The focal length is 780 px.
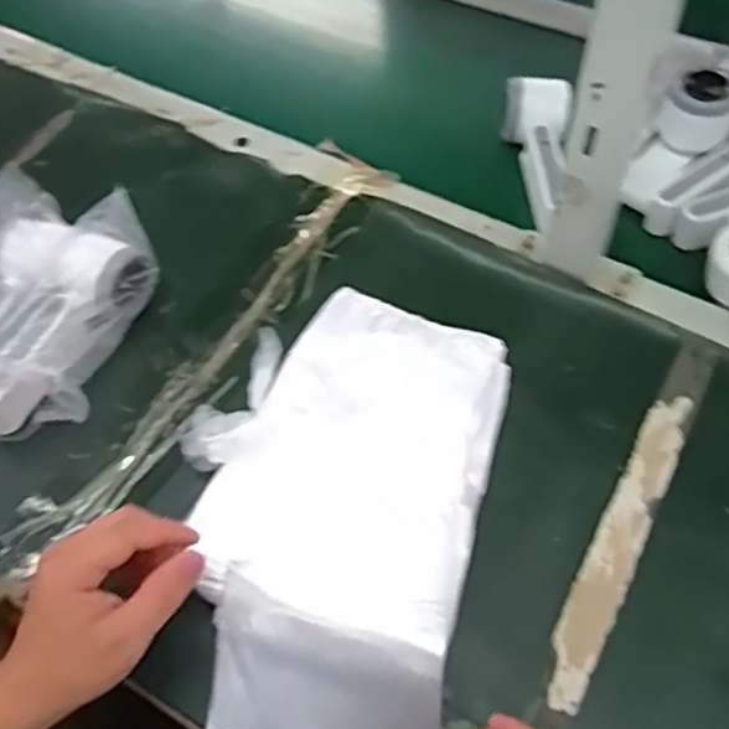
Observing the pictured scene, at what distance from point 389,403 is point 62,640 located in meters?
0.23

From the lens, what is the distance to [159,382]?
59.2 cm

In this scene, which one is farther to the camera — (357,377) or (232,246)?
(232,246)

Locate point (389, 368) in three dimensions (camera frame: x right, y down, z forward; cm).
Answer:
(1.7, 0.2, 53.2)

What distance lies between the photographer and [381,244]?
632mm

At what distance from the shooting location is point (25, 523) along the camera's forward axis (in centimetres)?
52.5

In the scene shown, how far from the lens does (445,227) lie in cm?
63.0

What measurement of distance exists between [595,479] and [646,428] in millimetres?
54

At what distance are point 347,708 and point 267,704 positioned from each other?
0.153 feet

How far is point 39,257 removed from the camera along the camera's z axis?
582 millimetres

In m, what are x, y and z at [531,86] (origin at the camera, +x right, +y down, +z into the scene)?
(0.149, -0.250, 0.682)

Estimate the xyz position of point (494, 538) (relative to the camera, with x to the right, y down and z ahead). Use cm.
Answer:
(8.3, 11.0, 50.4)

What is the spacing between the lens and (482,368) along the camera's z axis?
528 millimetres

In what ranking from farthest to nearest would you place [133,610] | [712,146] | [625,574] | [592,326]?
[712,146] > [592,326] > [625,574] > [133,610]

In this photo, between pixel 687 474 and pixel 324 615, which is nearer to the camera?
pixel 324 615

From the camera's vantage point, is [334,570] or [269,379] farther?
[269,379]

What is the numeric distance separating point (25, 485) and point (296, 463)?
0.644 feet

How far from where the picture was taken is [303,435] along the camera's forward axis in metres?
0.51

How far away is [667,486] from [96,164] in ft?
1.81

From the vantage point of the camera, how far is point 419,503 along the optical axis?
18.72 inches

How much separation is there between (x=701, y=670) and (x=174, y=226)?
0.51 meters

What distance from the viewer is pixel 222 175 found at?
0.70 metres

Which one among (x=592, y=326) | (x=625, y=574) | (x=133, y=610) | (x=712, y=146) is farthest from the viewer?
(x=712, y=146)
